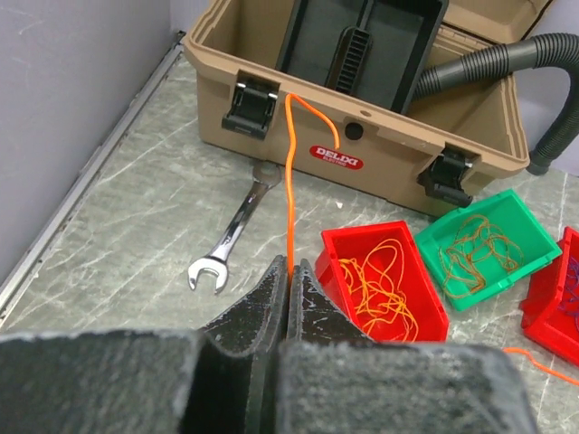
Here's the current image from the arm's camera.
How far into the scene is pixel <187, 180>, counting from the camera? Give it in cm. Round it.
About 56 cm.
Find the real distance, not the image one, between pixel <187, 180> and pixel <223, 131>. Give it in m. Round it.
Best guess: 0.09 m.
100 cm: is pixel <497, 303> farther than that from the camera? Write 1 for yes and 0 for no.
0
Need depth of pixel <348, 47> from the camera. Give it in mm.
537 mm or so.
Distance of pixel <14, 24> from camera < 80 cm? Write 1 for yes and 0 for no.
1
